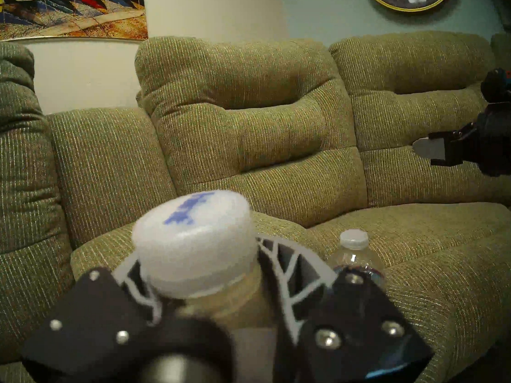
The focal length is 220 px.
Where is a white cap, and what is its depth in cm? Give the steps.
Location: (354, 239)
Endpoints: (340, 239), (368, 239)
Size in pixels = 368 - 340 = 28 px
Real size ≈ 2.7 cm
Distance from the camera = focal length · real size / size in pixels = 220 · 2.7 / 28 = 21.2 cm
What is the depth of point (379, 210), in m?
0.658
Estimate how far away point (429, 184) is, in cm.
63.6
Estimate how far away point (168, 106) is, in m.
0.619
